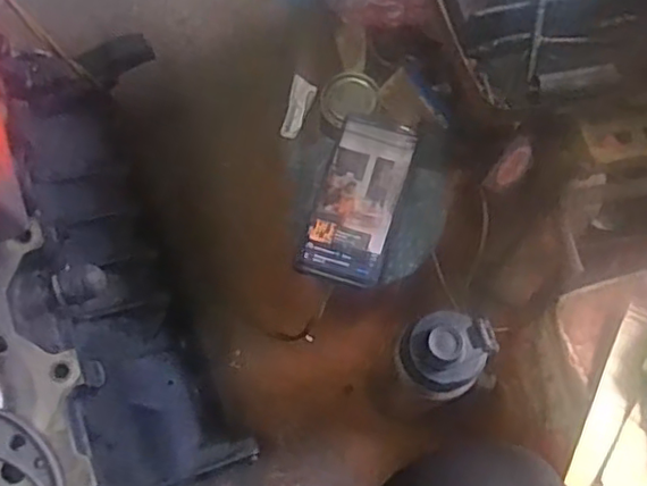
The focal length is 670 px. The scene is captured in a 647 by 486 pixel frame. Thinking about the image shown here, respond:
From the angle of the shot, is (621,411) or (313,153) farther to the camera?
(313,153)

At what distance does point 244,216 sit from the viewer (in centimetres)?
84.5

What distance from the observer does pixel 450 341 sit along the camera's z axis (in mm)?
527

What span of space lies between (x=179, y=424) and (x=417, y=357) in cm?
24.8

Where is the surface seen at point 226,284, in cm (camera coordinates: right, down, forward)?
(-11.7, 5.1, 81.3)

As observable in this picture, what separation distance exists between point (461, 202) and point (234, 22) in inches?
16.79

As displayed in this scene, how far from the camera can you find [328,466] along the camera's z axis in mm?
746

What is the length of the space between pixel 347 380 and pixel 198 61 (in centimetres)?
46.1

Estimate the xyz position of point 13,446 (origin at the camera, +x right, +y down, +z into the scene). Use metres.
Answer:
(-0.203, 0.133, 0.433)

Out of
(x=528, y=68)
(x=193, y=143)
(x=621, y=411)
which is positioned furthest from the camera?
(x=193, y=143)

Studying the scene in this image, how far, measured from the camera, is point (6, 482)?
1.423 feet

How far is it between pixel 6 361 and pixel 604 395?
19.70 inches

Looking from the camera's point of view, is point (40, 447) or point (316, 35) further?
point (316, 35)

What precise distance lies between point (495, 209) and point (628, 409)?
9.41 inches

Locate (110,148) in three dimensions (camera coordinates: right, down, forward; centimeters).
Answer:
(-24.9, -11.0, 79.7)

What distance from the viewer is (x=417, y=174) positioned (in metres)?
0.66

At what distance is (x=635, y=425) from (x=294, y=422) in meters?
0.36

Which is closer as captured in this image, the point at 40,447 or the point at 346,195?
the point at 40,447

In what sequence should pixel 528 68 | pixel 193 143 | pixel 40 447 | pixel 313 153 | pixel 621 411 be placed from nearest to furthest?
pixel 40 447
pixel 528 68
pixel 621 411
pixel 313 153
pixel 193 143

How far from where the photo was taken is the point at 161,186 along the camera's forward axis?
32.09 inches

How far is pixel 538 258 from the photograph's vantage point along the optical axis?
0.77 metres

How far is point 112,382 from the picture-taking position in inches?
24.61

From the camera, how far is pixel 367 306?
80.6 cm
